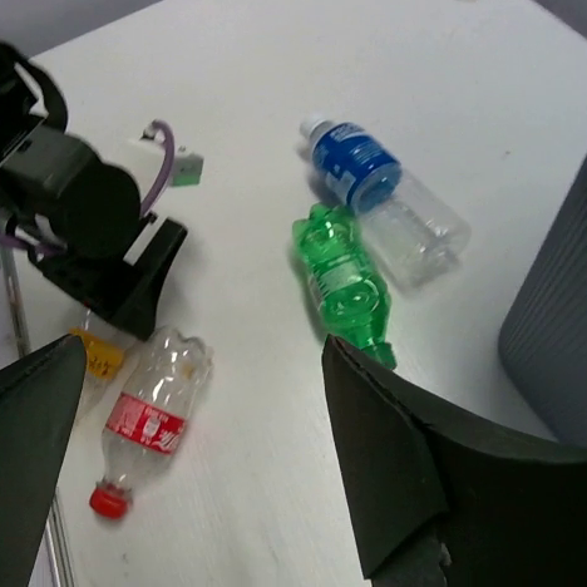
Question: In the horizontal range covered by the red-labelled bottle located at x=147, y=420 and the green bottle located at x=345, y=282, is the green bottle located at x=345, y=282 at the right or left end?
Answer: right

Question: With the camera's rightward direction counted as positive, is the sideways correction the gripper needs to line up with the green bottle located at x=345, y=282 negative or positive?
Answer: positive

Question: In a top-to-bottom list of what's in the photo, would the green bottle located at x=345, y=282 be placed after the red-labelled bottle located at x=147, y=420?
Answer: no

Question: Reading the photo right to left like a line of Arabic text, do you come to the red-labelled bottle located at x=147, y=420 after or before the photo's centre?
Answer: after

